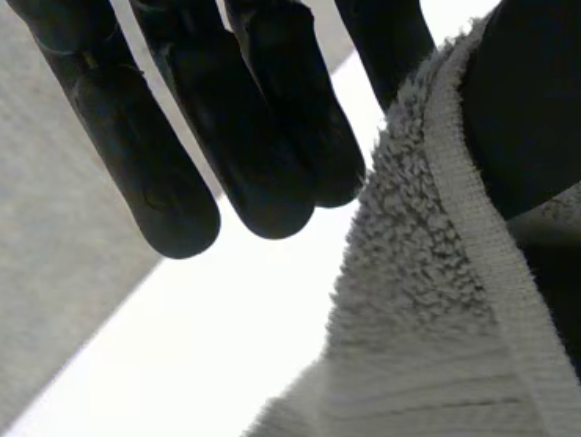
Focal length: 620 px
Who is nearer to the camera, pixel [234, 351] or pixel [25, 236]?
pixel [234, 351]
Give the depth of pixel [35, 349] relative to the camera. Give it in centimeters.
60.9 cm
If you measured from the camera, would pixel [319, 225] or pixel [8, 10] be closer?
pixel [319, 225]
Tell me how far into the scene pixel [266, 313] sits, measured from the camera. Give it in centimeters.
40.7 cm
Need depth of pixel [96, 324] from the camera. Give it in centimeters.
63.9 cm
